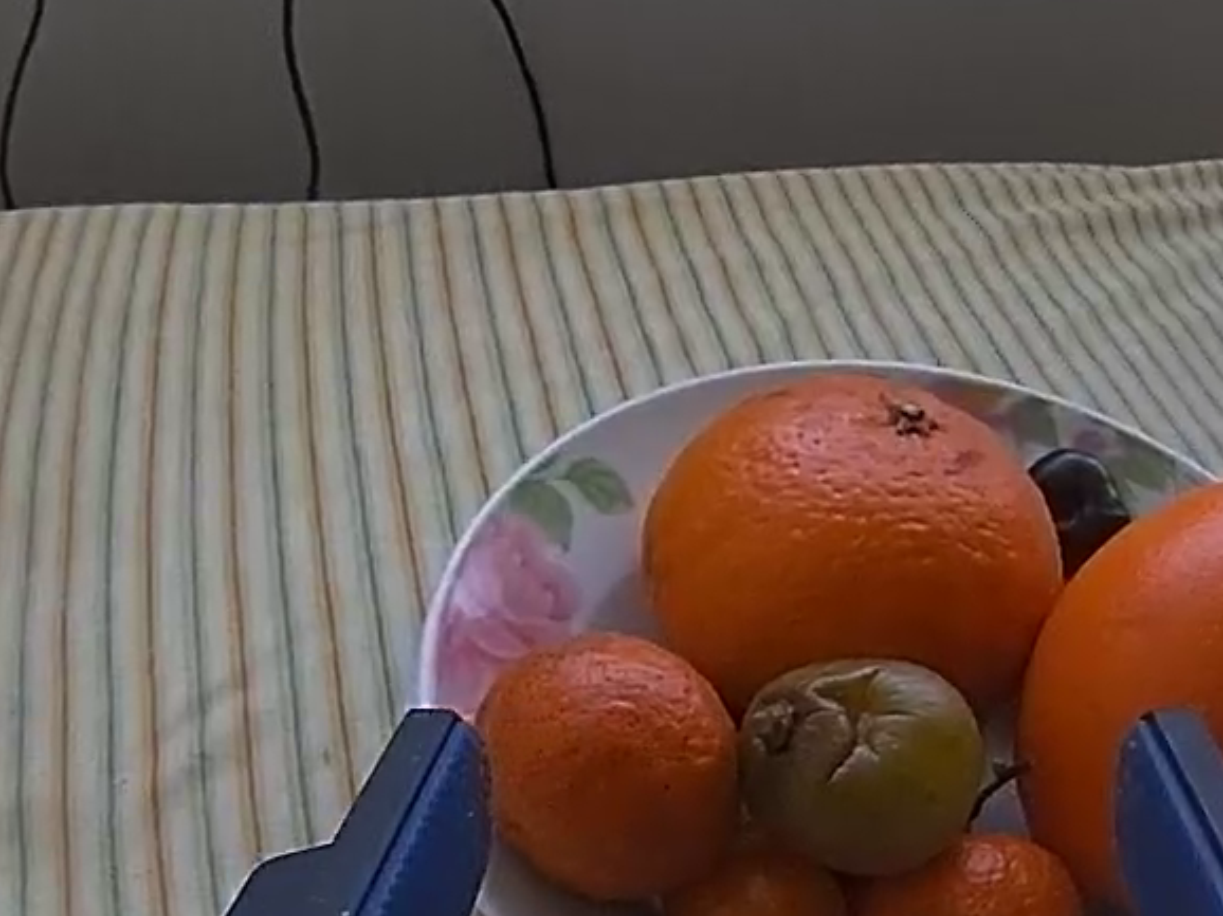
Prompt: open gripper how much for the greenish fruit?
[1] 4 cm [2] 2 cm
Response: [1] 4 cm

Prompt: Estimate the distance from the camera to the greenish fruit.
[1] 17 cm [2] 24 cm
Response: [1] 17 cm

